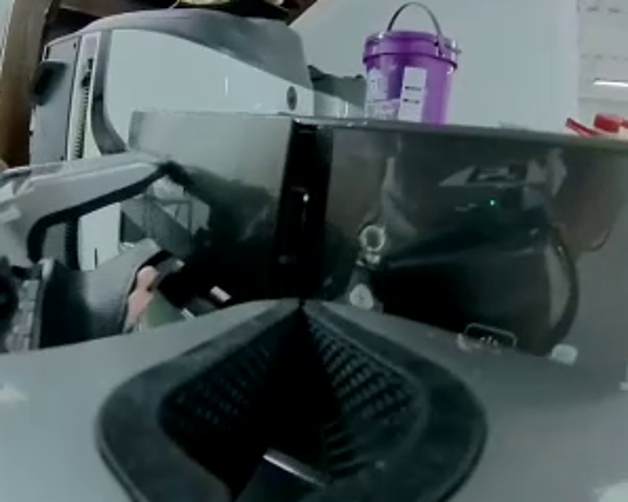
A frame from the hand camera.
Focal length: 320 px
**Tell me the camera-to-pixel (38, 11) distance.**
Around 80.7 centimeters.

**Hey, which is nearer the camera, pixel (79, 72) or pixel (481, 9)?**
Pixel (79, 72).

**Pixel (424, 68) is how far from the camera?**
Around 41.5 centimeters.

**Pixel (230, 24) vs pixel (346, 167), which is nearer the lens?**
Pixel (346, 167).

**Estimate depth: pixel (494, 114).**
Around 128.4 centimeters.

